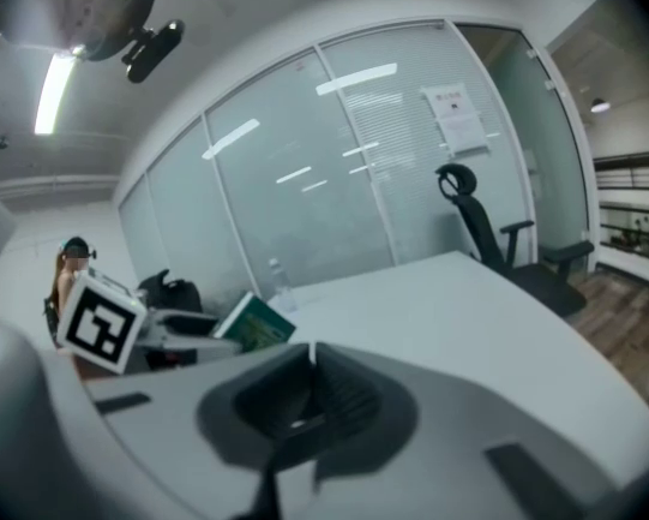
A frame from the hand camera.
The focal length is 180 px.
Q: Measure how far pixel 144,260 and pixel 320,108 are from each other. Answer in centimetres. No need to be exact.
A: 269
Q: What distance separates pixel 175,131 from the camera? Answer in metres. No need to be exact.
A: 1.23
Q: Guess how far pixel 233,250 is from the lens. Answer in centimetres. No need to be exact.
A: 138
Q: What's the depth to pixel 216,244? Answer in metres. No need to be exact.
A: 1.40
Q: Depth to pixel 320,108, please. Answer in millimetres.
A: 977
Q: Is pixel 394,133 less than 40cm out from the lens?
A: No
